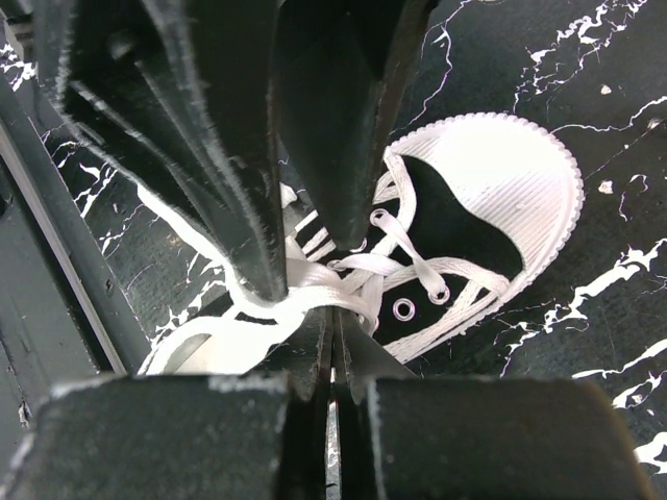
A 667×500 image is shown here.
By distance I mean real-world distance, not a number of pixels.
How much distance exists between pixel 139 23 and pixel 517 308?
189 millimetres

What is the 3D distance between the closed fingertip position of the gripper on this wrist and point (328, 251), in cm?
3.6

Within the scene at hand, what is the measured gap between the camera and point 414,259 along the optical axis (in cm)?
16.2

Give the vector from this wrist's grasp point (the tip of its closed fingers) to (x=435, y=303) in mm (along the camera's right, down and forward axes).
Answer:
(40, 0, 10)

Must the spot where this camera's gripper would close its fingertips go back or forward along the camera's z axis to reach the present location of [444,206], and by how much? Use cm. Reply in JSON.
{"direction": "forward", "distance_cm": 2.4}

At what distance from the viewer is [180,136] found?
0.097 metres

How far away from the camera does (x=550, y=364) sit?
191 mm

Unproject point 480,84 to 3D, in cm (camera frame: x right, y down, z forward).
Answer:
(7.6, -9.0, 21.6)

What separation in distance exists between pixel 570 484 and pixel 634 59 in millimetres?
236

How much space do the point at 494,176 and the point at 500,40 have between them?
97mm

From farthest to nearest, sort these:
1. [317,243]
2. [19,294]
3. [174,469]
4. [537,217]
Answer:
[19,294] → [317,243] → [537,217] → [174,469]

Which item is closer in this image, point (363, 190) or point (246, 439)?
point (246, 439)

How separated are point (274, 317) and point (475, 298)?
0.078m

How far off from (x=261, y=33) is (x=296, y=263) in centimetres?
9.3

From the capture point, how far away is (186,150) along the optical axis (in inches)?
3.91

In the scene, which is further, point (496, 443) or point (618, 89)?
point (618, 89)

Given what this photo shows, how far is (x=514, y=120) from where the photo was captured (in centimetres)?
17.1

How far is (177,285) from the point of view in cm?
25.9

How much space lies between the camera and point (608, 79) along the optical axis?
0.647ft

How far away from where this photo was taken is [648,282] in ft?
0.600

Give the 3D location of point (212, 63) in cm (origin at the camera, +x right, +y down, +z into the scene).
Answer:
(-1.9, -2.9, 6.2)

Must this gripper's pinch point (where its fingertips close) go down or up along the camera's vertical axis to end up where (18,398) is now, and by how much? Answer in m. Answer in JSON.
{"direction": "down", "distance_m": 0.082}

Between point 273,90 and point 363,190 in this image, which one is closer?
point 273,90

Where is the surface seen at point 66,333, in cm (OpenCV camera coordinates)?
(-18.9, 5.5, 28.1)

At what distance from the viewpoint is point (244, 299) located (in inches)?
6.05

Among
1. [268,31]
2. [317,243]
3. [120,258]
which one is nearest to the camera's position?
[268,31]

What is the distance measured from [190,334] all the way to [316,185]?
0.080 meters
